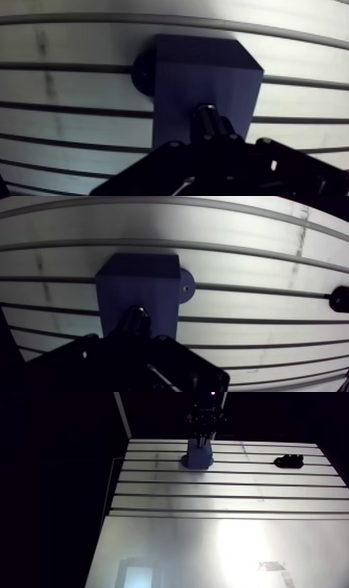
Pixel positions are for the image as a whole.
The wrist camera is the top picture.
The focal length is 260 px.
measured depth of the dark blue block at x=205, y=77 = 16.8 cm
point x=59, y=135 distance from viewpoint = 27.5 cm
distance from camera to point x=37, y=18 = 21.2 cm
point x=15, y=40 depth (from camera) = 21.5 cm
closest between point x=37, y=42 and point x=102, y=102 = point x=37, y=42
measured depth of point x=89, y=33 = 21.8 cm
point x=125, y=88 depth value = 24.8 cm
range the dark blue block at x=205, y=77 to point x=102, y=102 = 13.0 cm
